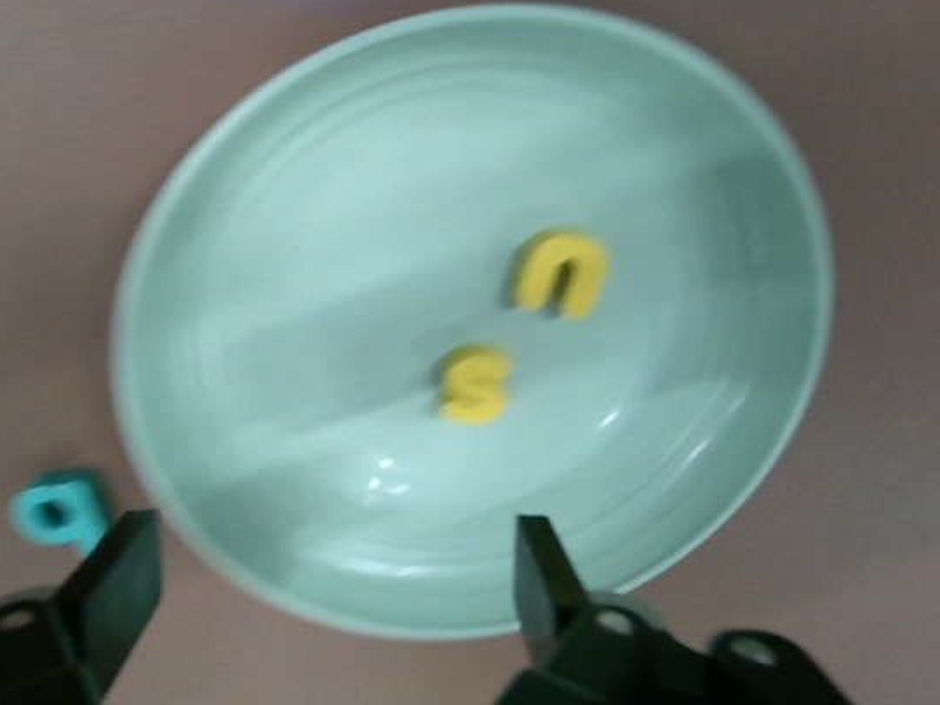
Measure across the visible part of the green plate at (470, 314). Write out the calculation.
Real size ≈ 19.5 cm
Edges: (125, 437), (820, 202)
Size in the image = √((820 − 125)² + (437 − 202)²) = 734 px
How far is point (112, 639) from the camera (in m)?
0.124
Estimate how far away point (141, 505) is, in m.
0.227
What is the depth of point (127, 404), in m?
0.180
